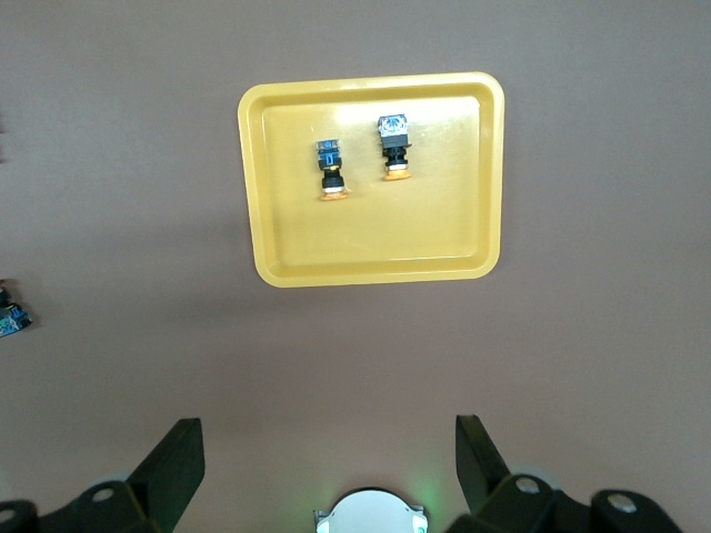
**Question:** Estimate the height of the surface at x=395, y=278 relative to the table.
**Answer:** Its height is 0.023 meters.

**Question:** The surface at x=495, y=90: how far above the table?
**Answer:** It's 0.022 meters up.

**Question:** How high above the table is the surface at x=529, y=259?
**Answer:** It's 0.000 meters up.

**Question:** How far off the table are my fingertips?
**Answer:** I'd estimate 0.447 meters.

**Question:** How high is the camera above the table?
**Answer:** It's 0.590 meters up.

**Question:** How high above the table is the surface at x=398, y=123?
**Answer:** Its height is 0.024 meters.

